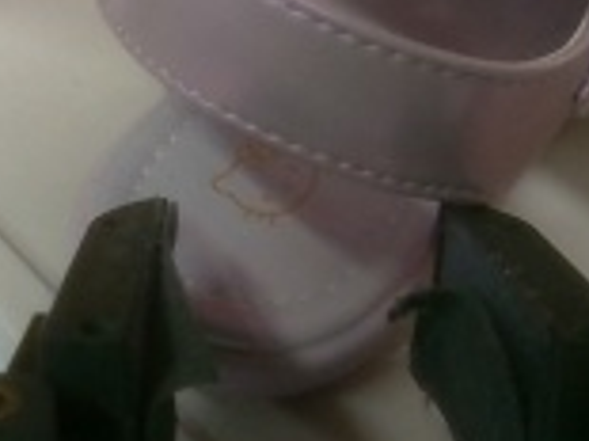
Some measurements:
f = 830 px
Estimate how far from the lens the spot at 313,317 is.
It's 9.7 cm away.
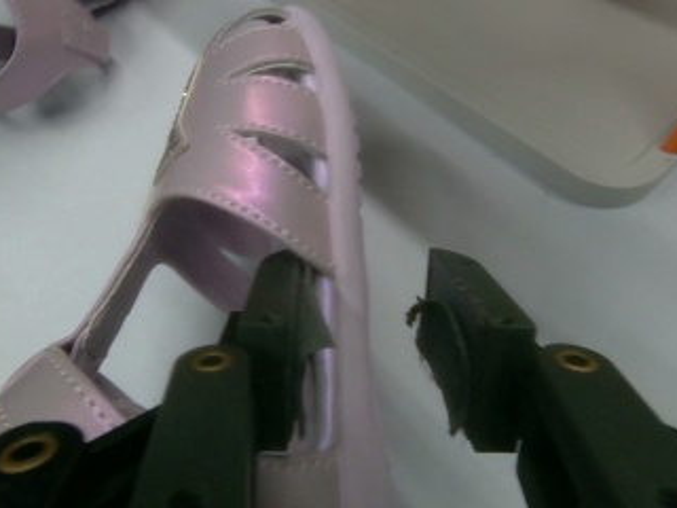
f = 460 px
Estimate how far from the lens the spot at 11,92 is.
It's 18.0 cm away.
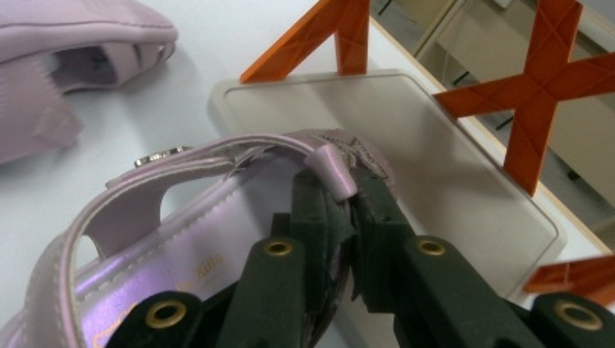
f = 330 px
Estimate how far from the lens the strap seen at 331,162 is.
It's 9.6 cm away.
